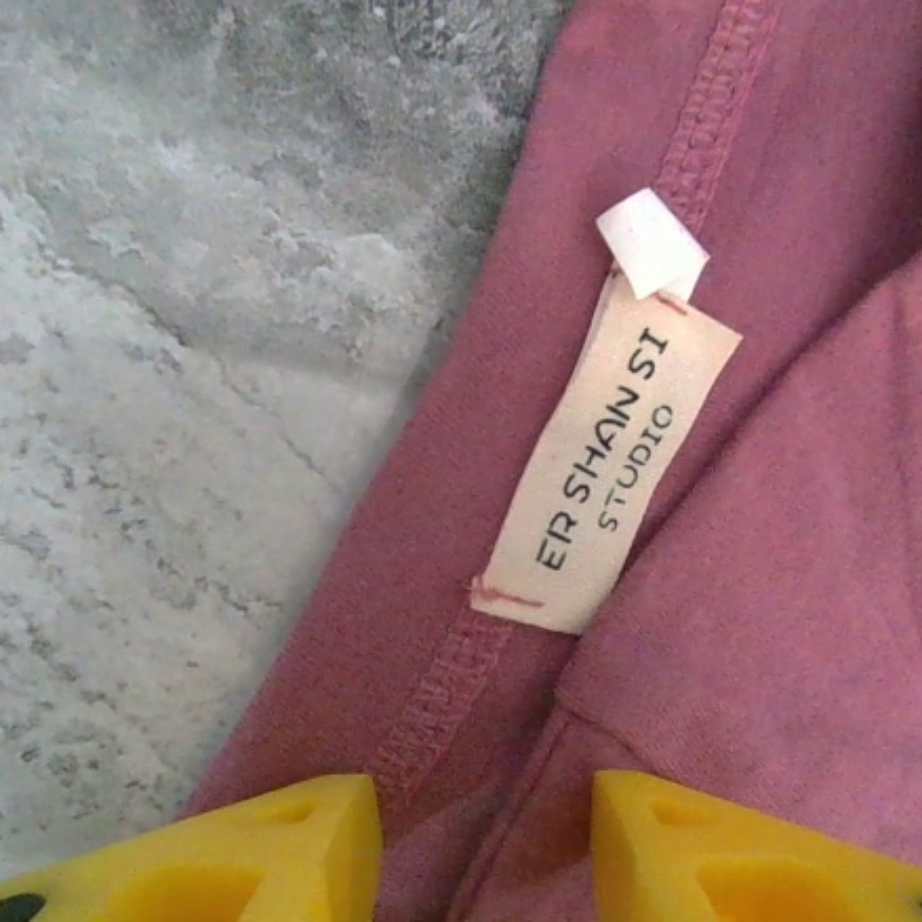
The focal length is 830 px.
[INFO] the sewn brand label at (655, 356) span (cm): 4.2
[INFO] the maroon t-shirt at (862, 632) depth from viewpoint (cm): 10.8
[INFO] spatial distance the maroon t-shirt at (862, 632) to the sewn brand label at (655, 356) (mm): 47
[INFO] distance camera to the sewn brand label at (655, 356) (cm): 9.7
